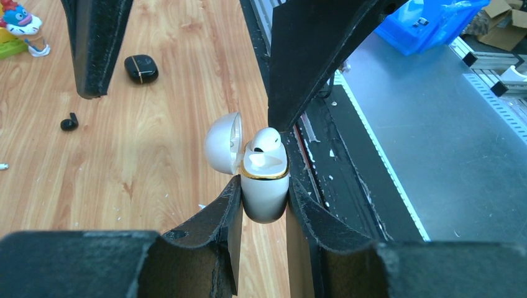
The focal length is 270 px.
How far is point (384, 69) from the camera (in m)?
0.576
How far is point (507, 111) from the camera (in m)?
0.577
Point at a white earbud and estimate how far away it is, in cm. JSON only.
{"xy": [266, 142], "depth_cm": 13.9}
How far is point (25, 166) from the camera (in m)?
0.304
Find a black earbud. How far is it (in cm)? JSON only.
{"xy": [70, 123], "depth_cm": 33.6}
